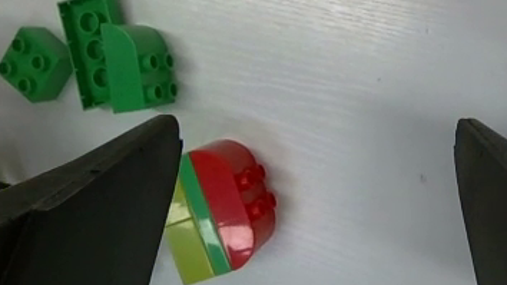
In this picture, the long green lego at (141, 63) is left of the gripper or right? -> left
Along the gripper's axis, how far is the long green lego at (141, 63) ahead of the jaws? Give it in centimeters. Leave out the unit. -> 10.1
